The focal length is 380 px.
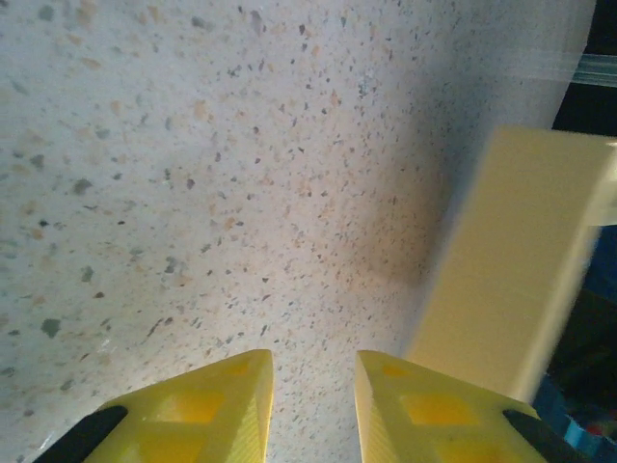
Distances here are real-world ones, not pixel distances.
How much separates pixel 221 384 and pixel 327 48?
0.095m

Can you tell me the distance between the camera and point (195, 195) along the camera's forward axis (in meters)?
0.091

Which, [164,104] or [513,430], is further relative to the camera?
[164,104]

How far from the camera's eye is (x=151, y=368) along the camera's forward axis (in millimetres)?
98

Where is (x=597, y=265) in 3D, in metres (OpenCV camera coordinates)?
(0.511, 0.061, 0.656)

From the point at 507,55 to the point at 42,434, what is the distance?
1.076 feet

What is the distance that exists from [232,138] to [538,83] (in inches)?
17.50

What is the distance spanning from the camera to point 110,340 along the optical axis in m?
0.085

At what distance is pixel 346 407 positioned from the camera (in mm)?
250

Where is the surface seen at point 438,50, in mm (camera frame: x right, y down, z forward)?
(60, -84, 173)

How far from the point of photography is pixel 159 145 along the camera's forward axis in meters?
0.079

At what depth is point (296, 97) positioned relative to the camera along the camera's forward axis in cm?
10.8

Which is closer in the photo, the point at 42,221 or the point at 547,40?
the point at 42,221

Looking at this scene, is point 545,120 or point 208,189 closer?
point 208,189

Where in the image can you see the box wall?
(521, 280)

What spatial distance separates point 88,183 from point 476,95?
246 millimetres

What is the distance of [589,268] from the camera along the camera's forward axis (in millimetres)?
661

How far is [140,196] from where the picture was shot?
0.079 m
